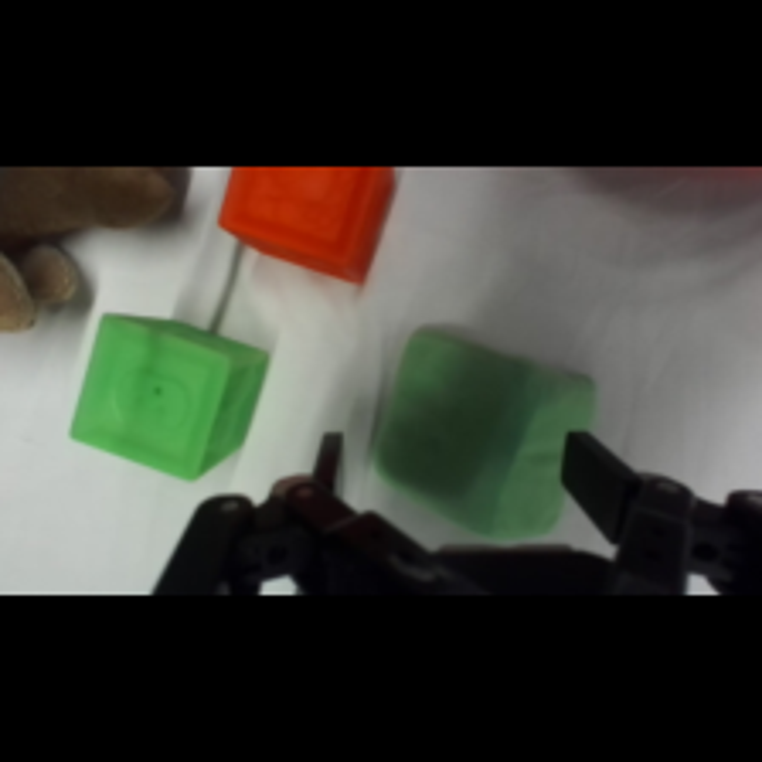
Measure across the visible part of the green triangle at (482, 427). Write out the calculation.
True span: about 7.6 cm
Opposite edges: (451, 518), (508, 354)
Span in pixels = sqrt((508 - 451)^2 + (518 - 354)^2) = 174 px
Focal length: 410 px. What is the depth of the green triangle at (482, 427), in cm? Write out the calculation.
Depth = focal length * true span / span in pixels = 410 * 7.6 / 174 = 17.9 cm
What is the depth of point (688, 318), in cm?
20.7
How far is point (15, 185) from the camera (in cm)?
16.9
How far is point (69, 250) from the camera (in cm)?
21.7
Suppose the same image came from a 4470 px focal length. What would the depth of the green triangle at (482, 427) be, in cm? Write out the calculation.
Depth = focal length * true span / span in pixels = 4470 * 7.6 / 174 = 195.2 cm
